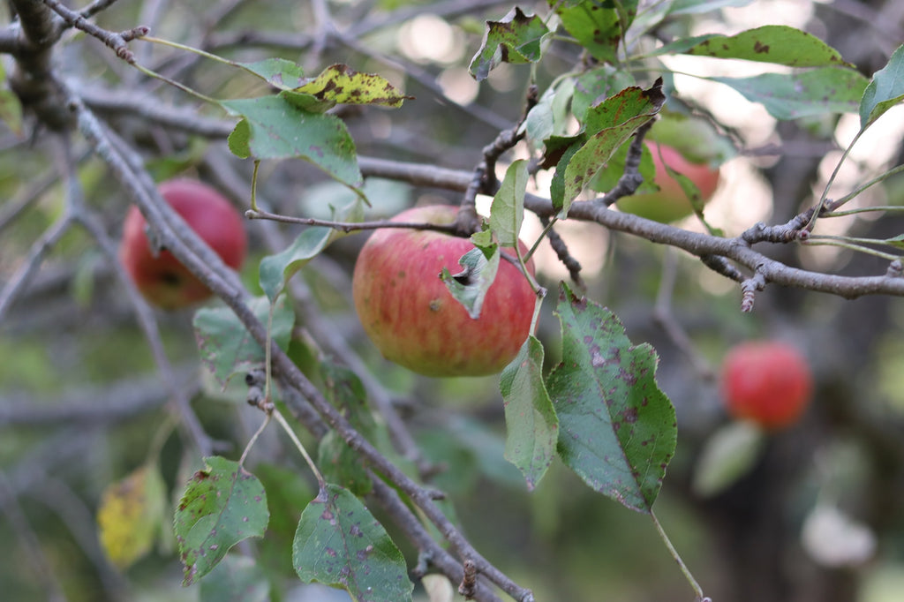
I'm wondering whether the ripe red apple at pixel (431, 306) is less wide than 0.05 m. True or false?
false
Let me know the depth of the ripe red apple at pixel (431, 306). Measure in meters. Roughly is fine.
0.39 m
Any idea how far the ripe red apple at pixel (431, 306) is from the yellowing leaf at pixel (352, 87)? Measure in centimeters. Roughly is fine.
9 cm
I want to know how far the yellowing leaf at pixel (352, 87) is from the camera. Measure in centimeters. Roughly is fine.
35 cm
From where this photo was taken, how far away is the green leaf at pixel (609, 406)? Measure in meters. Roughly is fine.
0.34 m
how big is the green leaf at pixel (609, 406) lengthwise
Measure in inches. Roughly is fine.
3 in
